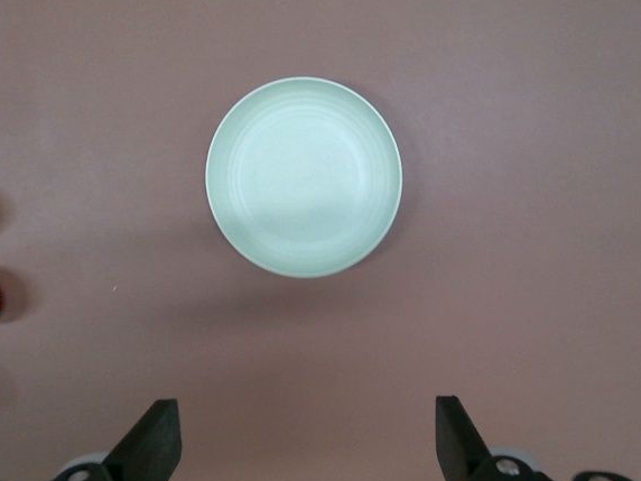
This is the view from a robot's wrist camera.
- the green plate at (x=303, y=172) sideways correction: Left 2.6 centimeters.
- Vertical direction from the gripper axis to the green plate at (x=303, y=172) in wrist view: Up.
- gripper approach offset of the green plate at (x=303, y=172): 36.7 centimeters.
